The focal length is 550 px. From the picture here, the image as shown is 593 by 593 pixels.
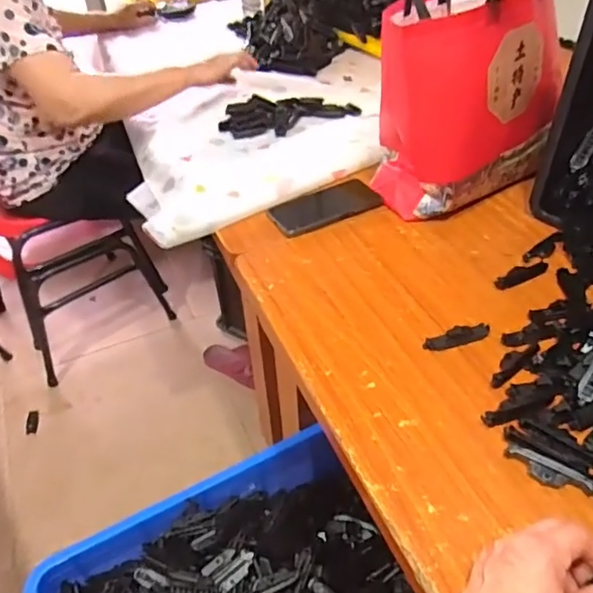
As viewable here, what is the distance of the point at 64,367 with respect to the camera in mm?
1371

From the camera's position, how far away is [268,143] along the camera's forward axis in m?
0.974

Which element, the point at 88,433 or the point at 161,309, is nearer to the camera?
the point at 88,433

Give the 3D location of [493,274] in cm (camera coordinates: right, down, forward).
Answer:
(25.6, -2.8, 70.4)

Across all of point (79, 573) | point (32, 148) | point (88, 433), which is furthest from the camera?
point (88, 433)

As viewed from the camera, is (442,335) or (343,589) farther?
(343,589)

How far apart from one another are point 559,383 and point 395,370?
16.9 centimetres

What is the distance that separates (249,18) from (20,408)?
1.136 meters

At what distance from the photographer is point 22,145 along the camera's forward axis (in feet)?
3.524

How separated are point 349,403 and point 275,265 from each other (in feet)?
0.770

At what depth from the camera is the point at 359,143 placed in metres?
0.948

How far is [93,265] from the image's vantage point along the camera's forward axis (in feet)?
5.239

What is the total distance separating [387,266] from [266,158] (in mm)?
312

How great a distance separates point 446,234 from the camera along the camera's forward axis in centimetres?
77.1

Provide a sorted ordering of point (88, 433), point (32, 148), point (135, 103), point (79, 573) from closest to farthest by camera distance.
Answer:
point (79, 573)
point (135, 103)
point (32, 148)
point (88, 433)

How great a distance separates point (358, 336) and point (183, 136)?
556mm

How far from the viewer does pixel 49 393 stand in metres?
1.315

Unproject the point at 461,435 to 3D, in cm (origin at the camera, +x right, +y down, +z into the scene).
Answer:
(16.5, 13.9, 54.4)

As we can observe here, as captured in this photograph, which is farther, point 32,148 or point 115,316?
point 115,316

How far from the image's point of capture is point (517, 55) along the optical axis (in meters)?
0.702

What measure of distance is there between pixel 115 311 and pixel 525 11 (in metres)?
1.206

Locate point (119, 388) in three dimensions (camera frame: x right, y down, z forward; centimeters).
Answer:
(-42.2, 22.0, 130.7)

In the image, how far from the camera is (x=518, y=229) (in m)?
0.764
